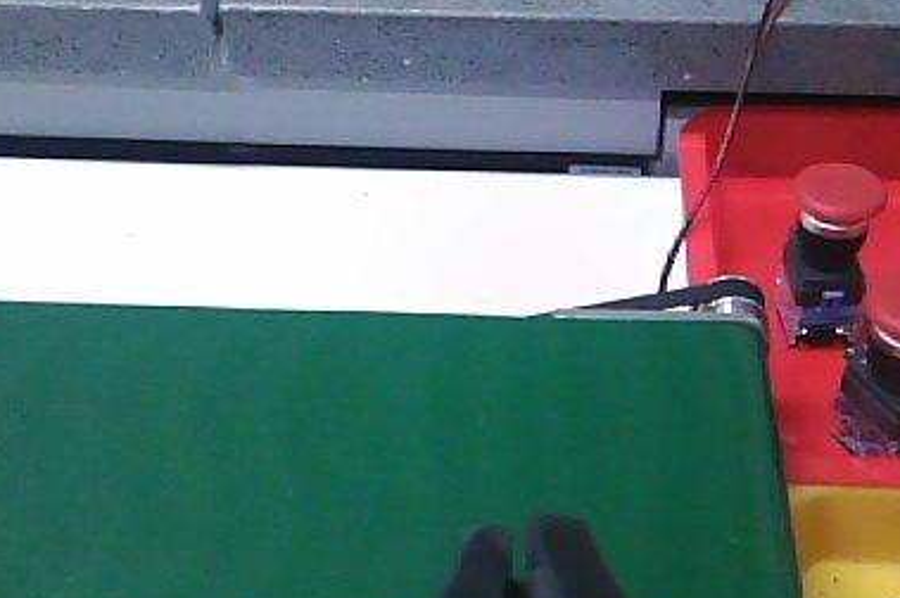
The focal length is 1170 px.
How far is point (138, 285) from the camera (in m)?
0.557
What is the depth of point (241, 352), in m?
0.415
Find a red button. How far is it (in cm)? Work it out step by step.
Location: (839, 193)
Edge pixels: (796, 193), (886, 193)
Size in pixels = 886 - 796 = 90 px
Actual size: about 3.5 cm
Depth = focal length * actual size / size in pixels = 1170 * 3.5 / 90 = 45.5 cm
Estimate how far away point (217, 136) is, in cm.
63.2
